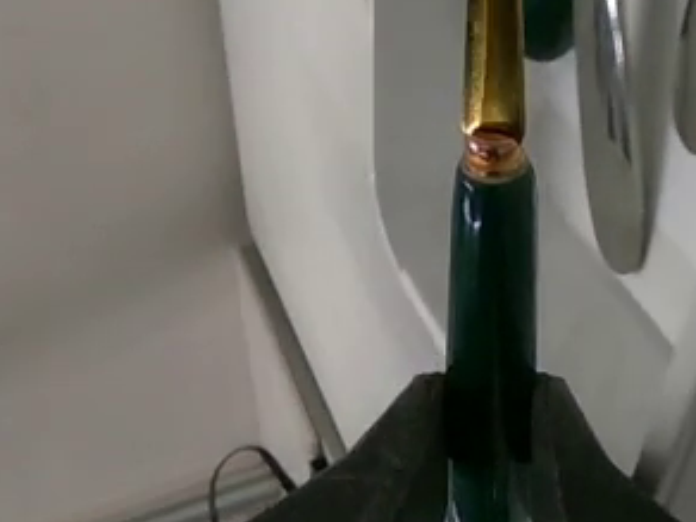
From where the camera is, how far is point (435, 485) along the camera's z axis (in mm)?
112

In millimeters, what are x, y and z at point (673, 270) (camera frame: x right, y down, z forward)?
(62, 2, 171)

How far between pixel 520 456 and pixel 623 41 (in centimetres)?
7.6

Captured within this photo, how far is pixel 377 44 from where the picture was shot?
0.596ft

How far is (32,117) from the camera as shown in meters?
0.637

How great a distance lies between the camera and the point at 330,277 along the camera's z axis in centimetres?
48.7

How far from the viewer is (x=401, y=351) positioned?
15.23 inches

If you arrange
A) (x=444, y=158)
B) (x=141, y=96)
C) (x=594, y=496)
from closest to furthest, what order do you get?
(x=594, y=496) → (x=444, y=158) → (x=141, y=96)

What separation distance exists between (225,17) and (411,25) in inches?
16.70

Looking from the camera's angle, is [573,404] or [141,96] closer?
[573,404]

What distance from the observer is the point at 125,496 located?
36.86 inches

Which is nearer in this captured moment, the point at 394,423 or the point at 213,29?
the point at 394,423

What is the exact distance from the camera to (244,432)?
3.059ft

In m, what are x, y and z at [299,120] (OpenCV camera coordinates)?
(-0.022, -0.068, 0.464)

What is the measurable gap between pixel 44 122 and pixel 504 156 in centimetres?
56.9

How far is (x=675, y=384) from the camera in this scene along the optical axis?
0.321 feet

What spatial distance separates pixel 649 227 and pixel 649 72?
0.031 m

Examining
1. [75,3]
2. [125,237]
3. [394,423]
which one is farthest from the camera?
[125,237]

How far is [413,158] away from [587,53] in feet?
0.152

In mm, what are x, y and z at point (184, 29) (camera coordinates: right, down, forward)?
(-101, -146, 624)

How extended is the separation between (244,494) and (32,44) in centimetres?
46.0

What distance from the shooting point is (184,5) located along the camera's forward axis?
612mm
